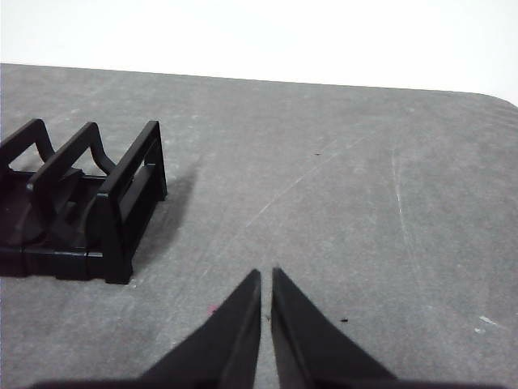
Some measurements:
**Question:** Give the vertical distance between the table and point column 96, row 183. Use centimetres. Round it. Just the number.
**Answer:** 2

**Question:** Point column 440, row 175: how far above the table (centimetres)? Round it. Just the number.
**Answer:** 0

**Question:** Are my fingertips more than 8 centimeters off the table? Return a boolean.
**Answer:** true

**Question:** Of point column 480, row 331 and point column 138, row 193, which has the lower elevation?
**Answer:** point column 480, row 331

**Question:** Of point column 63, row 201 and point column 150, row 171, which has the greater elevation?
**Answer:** point column 150, row 171

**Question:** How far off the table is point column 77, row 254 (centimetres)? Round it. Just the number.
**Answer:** 2

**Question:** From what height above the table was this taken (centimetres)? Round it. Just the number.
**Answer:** 21

